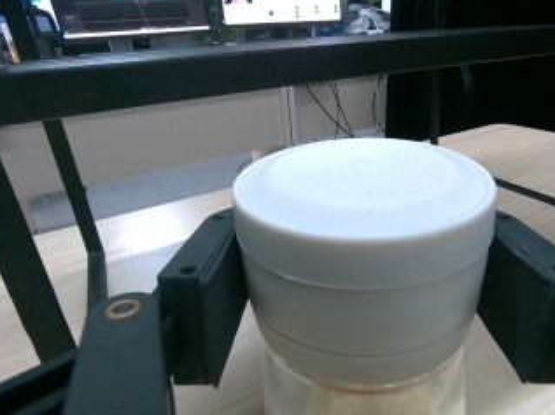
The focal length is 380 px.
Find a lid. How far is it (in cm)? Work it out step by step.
Location: (363, 212)
Edges: (235, 213), (492, 213)
Size in the image = 492 - 235 = 257 px
Real size ≈ 5.0 cm
Depth = focal length × real size / size in the image = 380 × 5.0 / 257 = 7.4 cm
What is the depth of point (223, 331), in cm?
7.8
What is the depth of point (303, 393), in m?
0.079
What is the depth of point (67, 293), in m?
0.278
